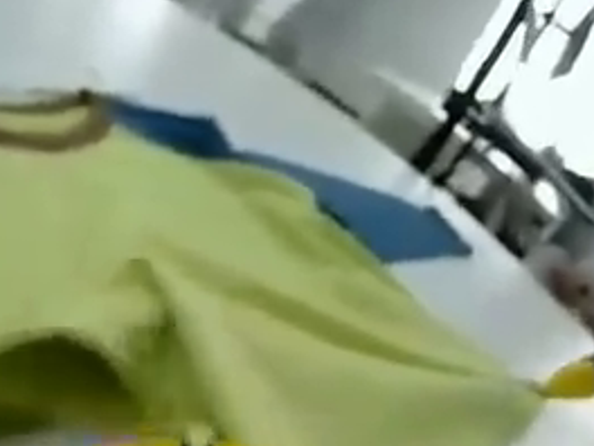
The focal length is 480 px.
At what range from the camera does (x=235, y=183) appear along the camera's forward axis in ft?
1.111

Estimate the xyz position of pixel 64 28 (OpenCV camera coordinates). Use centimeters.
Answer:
(-24.8, -22.2, 45.5)

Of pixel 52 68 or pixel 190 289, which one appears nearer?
pixel 190 289

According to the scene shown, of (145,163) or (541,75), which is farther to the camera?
(541,75)

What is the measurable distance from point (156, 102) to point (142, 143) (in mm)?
101

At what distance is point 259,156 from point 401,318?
192 mm

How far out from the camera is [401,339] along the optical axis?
0.289m

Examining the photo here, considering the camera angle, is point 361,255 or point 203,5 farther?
point 203,5

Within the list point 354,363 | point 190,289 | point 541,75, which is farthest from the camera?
point 541,75

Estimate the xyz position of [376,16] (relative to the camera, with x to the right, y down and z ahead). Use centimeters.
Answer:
(87.8, -204.1, 446.9)

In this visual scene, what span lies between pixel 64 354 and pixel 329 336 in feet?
0.483

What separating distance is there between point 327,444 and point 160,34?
0.598 m

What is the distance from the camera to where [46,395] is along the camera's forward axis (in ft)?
0.449

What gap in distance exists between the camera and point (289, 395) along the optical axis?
20.5 cm

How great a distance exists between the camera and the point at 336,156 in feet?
1.826

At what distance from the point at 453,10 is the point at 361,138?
4.237 metres

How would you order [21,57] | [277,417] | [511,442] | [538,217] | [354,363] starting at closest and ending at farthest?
[277,417], [354,363], [511,442], [21,57], [538,217]

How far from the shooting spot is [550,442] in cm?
31.6

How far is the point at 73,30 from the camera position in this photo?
0.461m

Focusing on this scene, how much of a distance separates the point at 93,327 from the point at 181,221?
4.64 inches

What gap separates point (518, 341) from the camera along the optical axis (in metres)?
0.431

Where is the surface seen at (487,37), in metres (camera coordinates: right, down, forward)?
(1.894, -1.743, 4.101)

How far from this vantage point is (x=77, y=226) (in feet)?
0.702
